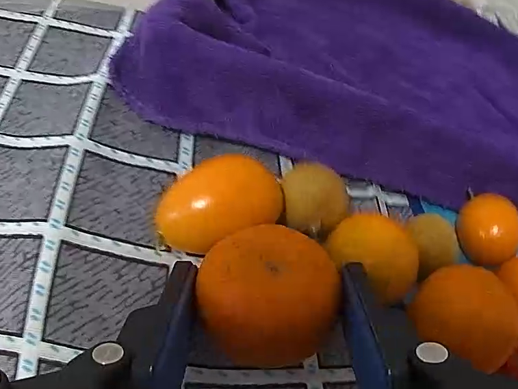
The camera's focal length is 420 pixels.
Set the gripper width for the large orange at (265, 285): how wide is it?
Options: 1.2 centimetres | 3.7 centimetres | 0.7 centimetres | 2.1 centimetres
3.7 centimetres
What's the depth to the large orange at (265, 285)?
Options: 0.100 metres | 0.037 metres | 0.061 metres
0.100 metres
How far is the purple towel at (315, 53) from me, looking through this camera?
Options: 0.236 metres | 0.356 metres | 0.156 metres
0.236 metres
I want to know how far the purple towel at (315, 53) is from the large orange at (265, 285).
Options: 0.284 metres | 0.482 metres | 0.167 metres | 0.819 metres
0.167 metres
